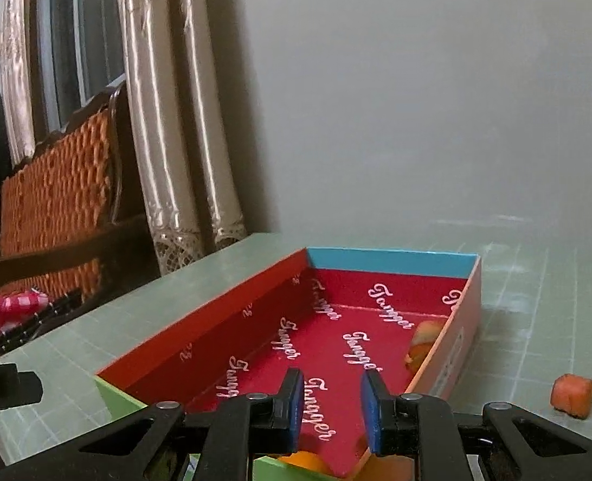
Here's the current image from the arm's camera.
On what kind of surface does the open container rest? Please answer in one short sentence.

It rests on a pale, greyish-green tiled surface.

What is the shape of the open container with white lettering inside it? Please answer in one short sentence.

The container is rectangular.

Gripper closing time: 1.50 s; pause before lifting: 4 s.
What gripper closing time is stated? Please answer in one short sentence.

The stated gripper closing time is 1.50 s.

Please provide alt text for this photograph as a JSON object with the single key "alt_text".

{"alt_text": "An open box with a red interior and white script lettering, seen beyond dark gripper fingers, with curtains and a woven-backed seat behind it."}

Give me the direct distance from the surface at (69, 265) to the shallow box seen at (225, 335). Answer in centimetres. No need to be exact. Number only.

55

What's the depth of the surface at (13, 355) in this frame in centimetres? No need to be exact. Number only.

38

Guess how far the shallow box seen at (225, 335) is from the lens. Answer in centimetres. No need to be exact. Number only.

29

